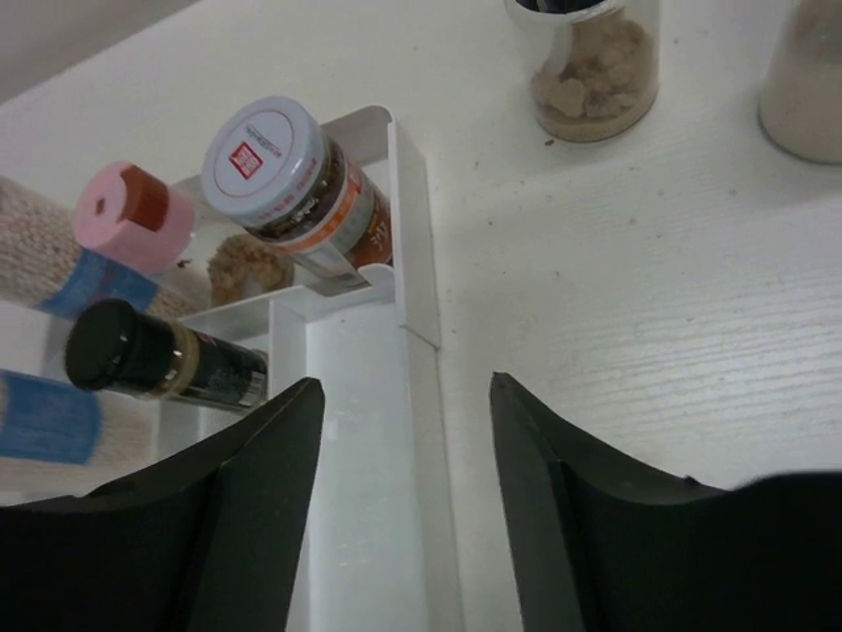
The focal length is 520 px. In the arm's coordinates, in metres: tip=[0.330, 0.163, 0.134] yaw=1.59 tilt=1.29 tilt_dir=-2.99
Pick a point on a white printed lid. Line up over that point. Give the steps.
White printed lid: pixel (265, 158)
Going straight down, the gripper lands at: (511, 443)
Gap right in the picture ≈ -0.074 m
Gap up in the picture ≈ 0.113 m
Picture right, in the arm's axes = (cos(yaw), sin(yaw)) = (cos(1.59), sin(1.59)) = (-0.019, 1.000)
Picture up, in the arm's axes = (-sin(yaw), cos(yaw)) = (-1.000, -0.019)
Move = gap right * picture right + gap up * picture up = -0.074 * (-0.019, 1.000) + 0.113 * (-1.000, -0.019) = (-0.112, -0.076) m
New position = tip + move = (0.330, 0.163) + (-0.112, -0.076) = (0.218, 0.087) m
Length of the move = sqrt((-0.112)^2 + (-0.076)^2) = 0.135 m
Already lined up (within 0.02 m)? 0.135 >= 0.02, so no
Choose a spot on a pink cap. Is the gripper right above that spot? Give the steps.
Pink cap: pixel (133, 217)
Going straight down, the gripper lands at: (511, 443)
Gap right in the picture ≈ -0.138 m
Gap up in the picture ≈ 0.096 m
Picture right, in the arm's axes = (cos(yaw), sin(yaw)) = (cos(1.59), sin(1.59)) = (-0.019, 1.000)
Picture up, in the arm's axes = (-sin(yaw), cos(yaw)) = (-1.000, -0.019)
Move = gap right * picture right + gap up * picture up = -0.138 * (-0.019, 1.000) + 0.096 * (-1.000, -0.019) = (-0.093, -0.140) m
New position = tip + move = (0.330, 0.163) + (-0.093, -0.140) = (0.237, 0.023) m
Length of the move = sqrt((-0.093)^2 + (-0.140)^2) = 0.168 m
Lined up (within 0.02 m)? 0.168 >= 0.02, so no
